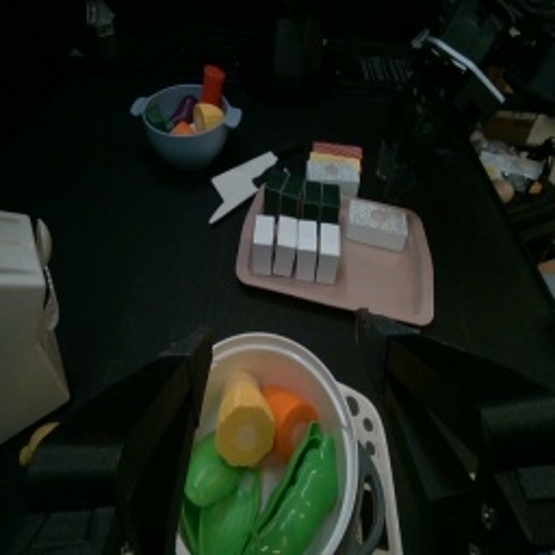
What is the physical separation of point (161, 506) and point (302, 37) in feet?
2.21

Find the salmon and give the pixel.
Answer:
(339, 150)

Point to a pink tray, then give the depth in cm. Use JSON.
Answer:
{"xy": [406, 289], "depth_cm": 42.1}

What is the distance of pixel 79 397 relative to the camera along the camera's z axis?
0.33 meters

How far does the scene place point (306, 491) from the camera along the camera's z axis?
0.757ft

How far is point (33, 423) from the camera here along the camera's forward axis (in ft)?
1.00

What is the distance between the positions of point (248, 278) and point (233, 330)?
5.5cm

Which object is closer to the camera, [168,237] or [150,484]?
[150,484]

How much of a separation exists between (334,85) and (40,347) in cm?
63.3

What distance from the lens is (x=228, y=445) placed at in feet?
0.82

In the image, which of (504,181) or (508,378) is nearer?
(508,378)

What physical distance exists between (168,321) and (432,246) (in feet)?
1.17

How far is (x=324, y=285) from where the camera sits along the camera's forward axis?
41.1 centimetres

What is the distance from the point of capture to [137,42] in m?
0.77

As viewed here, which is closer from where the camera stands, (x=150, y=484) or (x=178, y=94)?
(x=150, y=484)

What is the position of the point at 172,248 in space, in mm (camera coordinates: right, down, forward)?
(-138, -31, 441)

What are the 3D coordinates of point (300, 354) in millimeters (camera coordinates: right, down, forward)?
(18, 46, 279)

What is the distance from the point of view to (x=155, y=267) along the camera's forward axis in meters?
0.42

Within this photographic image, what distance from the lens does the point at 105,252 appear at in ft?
1.42
